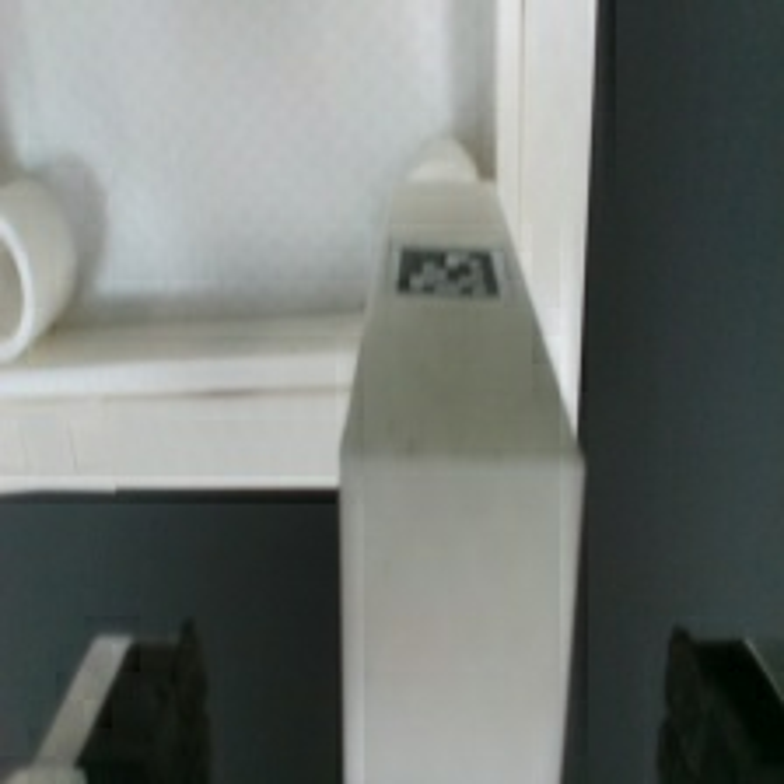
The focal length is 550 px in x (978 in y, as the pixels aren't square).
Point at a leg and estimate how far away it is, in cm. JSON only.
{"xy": [456, 456], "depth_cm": 7.1}
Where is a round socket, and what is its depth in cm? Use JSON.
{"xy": [36, 264], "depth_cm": 20.6}
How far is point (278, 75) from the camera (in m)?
0.201
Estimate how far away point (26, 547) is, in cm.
26.2
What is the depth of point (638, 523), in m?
0.229
